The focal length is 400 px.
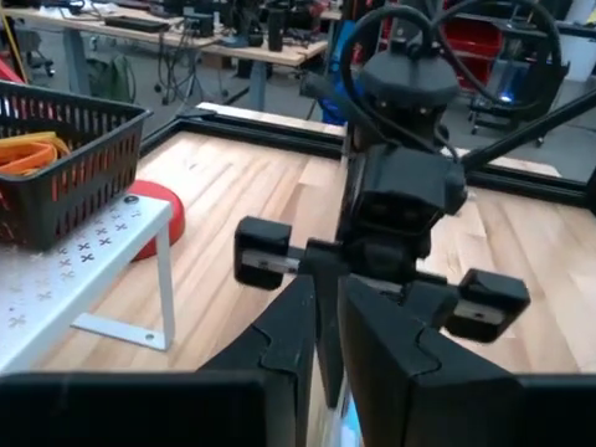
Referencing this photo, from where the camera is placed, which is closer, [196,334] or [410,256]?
[410,256]

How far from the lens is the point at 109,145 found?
223 millimetres

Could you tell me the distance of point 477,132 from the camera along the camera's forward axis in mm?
3357

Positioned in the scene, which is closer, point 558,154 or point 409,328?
point 409,328

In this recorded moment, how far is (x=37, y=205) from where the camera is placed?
185 mm

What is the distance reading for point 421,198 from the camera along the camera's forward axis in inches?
8.65

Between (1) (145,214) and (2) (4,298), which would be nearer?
(2) (4,298)

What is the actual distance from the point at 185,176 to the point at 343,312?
0.538 m

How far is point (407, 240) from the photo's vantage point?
25.1cm

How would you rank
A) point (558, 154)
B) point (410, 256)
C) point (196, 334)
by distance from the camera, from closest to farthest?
point (410, 256)
point (196, 334)
point (558, 154)

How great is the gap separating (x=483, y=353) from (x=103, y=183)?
350 mm

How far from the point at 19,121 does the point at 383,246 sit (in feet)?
0.861

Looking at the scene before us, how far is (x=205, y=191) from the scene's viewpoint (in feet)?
1.858

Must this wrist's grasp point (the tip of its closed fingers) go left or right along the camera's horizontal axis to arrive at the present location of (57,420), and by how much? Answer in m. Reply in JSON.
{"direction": "left", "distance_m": 0.029}

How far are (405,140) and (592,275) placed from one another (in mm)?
399

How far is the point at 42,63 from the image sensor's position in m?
3.092

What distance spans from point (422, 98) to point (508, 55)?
3.721 meters

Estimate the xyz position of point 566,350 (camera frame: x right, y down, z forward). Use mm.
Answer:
(259, 123, 387)

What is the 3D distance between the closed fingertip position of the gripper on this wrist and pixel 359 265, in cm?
14.2

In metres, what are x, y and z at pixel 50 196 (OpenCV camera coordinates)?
(-0.119, -0.013, 0.190)

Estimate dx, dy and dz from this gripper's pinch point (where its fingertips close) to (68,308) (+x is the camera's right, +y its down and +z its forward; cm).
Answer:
(-11.5, 2.0, 7.5)

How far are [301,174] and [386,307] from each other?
0.574 metres

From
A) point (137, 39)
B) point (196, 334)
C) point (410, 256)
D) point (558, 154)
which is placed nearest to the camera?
point (410, 256)

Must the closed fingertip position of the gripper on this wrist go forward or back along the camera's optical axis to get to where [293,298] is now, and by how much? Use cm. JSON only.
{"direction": "back", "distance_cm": 2.0}

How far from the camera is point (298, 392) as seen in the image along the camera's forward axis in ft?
0.210

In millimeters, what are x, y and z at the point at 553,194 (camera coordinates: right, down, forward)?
(423, -48, 669)

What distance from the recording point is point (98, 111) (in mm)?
264
